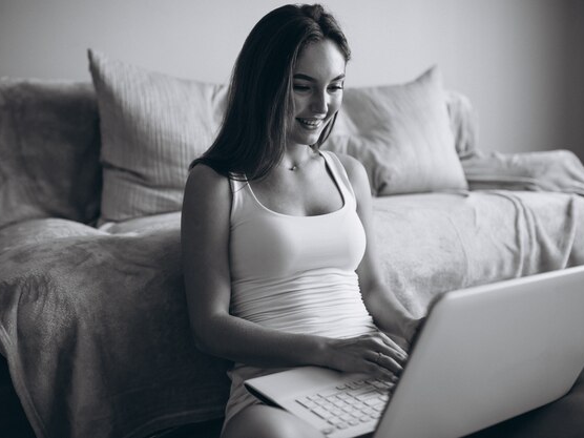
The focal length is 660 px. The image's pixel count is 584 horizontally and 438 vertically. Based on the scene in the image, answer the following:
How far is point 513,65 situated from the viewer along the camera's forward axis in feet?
10.7

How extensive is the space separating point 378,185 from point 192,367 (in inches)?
44.3

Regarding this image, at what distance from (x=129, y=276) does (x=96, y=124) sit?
2.77 feet

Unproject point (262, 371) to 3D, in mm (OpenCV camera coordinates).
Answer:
(-46, 231, 1009)

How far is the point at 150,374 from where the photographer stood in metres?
1.19

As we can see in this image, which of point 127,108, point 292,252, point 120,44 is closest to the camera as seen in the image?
point 292,252

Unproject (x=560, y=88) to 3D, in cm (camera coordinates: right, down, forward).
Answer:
(139, -67, 344)

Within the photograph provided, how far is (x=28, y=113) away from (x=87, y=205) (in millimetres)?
296

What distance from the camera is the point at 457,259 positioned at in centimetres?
177

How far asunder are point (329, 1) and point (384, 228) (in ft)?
4.22

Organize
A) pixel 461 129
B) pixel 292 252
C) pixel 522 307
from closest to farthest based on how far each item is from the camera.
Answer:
pixel 522 307 → pixel 292 252 → pixel 461 129

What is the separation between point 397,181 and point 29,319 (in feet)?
4.53

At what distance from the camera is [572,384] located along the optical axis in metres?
0.88

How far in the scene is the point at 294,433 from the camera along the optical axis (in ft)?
2.35

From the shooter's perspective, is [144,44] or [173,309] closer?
[173,309]

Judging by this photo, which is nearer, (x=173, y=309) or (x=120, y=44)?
(x=173, y=309)

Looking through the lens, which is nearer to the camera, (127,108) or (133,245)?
(133,245)

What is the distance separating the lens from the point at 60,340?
1.11 meters

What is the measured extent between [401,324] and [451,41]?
219cm

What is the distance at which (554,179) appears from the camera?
2.35 meters

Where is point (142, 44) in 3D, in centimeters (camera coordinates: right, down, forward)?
(-50, -59, 224)

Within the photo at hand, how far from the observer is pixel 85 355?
1118 mm

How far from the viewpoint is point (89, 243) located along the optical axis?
1260 mm
